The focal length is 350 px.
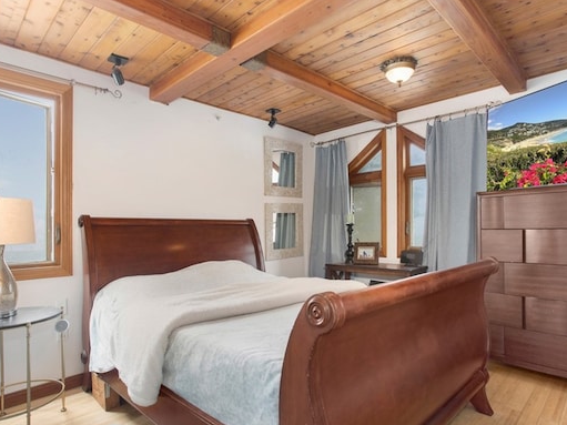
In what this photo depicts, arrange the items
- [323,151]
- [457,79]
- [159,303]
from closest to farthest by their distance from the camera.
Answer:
1. [159,303]
2. [457,79]
3. [323,151]

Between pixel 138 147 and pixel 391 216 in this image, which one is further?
pixel 391 216

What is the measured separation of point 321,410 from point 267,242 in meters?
3.20

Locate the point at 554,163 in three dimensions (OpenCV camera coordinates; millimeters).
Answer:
(2224, -400, 2829)

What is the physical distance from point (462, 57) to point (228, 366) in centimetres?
280

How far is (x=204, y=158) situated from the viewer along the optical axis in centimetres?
372

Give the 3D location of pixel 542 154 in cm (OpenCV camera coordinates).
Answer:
(218, -49, 290)

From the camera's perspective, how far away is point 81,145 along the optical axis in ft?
9.39

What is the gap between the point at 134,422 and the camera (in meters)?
2.24

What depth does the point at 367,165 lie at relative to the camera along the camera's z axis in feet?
14.7

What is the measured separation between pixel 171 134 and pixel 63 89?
945 millimetres

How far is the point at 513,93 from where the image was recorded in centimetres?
320

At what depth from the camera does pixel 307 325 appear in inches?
43.6

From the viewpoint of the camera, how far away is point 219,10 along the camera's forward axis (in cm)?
214

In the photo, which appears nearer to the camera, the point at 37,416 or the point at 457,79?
the point at 37,416

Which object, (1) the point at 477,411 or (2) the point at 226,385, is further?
(1) the point at 477,411

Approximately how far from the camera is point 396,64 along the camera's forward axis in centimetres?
271

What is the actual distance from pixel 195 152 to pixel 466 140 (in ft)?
8.94

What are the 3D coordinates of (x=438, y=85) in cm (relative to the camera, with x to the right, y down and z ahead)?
(148, -120, 329)

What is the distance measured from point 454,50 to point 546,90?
969 mm

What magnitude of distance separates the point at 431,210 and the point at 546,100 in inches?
52.7

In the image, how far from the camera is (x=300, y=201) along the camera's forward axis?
475 cm

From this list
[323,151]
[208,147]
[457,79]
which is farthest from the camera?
[323,151]
